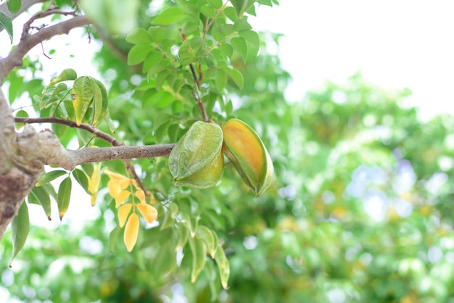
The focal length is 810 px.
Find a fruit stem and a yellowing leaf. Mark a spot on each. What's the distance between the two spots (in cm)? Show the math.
Fruit stem: pixel (197, 95), depth ≈ 103.2 cm
Yellowing leaf: pixel (95, 183), depth ≈ 104.5 cm
Offset across the image ≈ 17.4 cm
Depth offset = 104.5 - 103.2 = 1.3 cm
Total distance = √(offset across the image² + depth offset²) = √(17.4² + 1.3²) = 17.4 cm
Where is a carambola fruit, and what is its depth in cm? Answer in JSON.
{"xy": [248, 155], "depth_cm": 89.8}
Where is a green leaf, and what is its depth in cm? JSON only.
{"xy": [19, 230], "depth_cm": 91.7}
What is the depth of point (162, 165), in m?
1.12
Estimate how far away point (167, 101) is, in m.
1.24
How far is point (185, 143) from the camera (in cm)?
86.6
